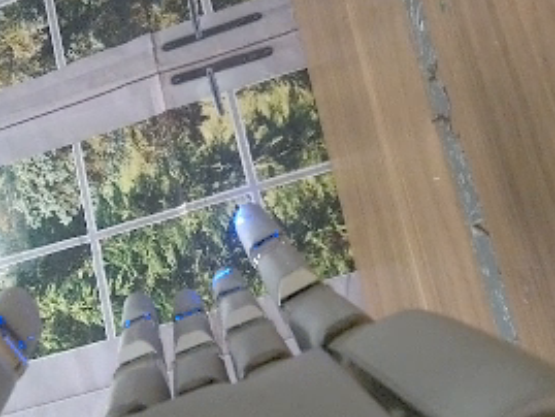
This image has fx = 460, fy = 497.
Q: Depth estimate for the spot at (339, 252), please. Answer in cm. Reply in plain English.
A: Relative to the camera, the spot at (339, 252) sits at a depth of 53.6 cm.
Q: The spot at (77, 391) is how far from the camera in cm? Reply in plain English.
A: The distance between the lens and the spot at (77, 391) is 46.6 cm.
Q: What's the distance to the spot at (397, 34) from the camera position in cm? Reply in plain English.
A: The spot at (397, 34) sits 33.1 cm from the camera.
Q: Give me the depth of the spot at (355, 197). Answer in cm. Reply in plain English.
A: The spot at (355, 197) has a depth from the camera of 48.3 cm.
